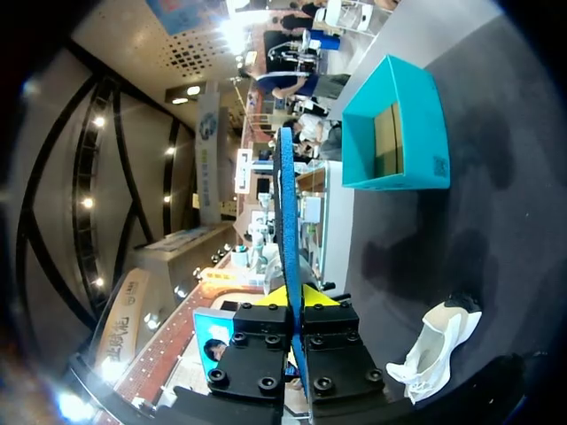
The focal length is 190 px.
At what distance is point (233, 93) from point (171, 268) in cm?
587.6

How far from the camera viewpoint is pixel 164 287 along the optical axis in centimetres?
379.6

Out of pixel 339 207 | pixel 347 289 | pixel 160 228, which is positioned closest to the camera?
pixel 347 289

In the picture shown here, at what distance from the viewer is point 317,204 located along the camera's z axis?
1.455m

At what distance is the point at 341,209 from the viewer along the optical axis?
4.482 feet

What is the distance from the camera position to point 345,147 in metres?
0.628

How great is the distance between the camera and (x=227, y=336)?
129.9cm

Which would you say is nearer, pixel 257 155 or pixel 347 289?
pixel 347 289

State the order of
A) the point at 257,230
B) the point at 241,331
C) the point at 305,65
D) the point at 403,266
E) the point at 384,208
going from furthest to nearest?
the point at 305,65
the point at 257,230
the point at 384,208
the point at 403,266
the point at 241,331

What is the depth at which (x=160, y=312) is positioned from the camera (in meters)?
3.165

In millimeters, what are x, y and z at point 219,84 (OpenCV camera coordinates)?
(-2607, -4501, 4708)

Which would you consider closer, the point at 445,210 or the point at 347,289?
the point at 445,210

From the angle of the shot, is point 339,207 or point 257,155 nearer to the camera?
point 339,207

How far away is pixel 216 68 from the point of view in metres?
4.101

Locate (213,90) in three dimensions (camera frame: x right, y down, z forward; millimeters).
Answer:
(-2836, -4369, 4850)

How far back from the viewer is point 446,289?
284 mm

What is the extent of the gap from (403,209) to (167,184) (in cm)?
687.4

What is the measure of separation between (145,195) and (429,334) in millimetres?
6501

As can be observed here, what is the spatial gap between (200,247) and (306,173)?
527.9 centimetres

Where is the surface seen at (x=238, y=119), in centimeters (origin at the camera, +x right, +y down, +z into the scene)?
(-212.3, -360.0, 595.4)

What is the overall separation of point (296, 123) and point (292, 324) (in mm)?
2678

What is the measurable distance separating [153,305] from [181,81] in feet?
22.893

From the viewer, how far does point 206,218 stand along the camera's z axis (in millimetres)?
6737
